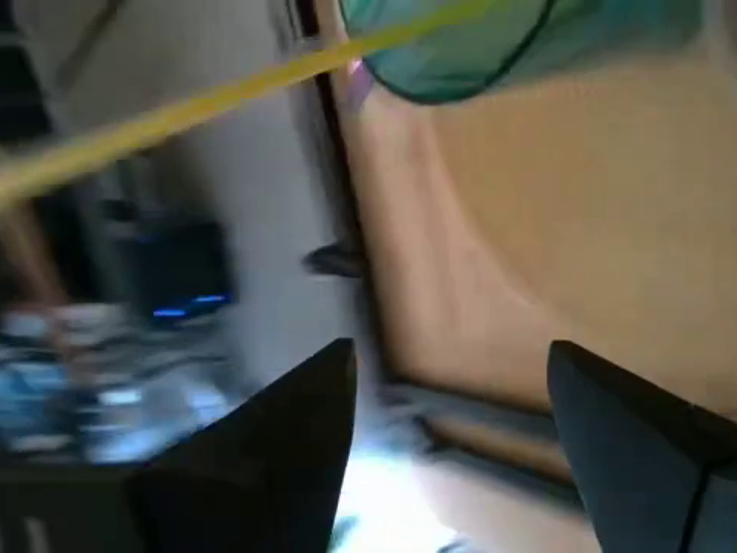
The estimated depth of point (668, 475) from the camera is 0.061 m.
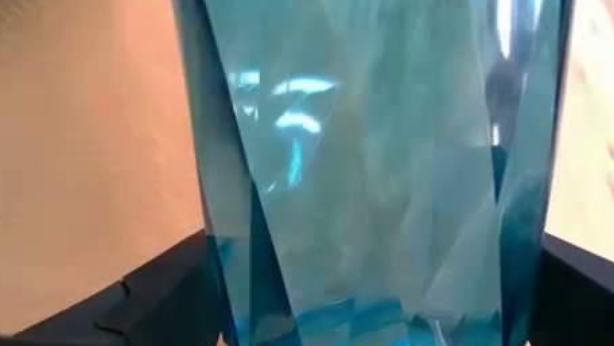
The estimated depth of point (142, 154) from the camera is 0.198 m.
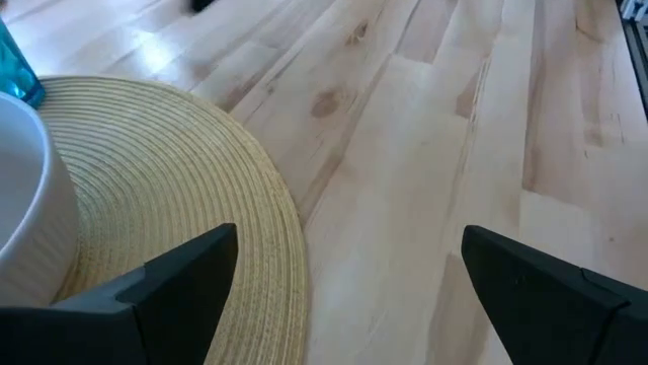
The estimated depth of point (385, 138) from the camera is 0.255 m.
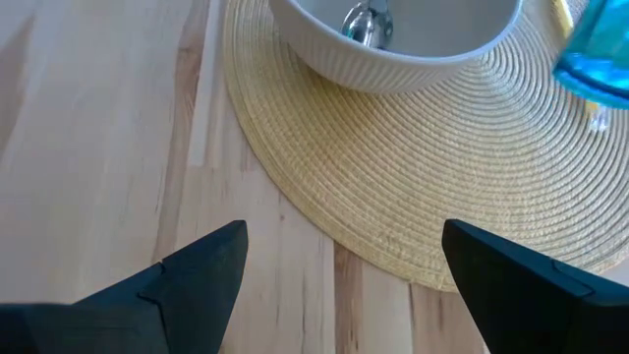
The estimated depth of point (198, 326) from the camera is 0.072 m.
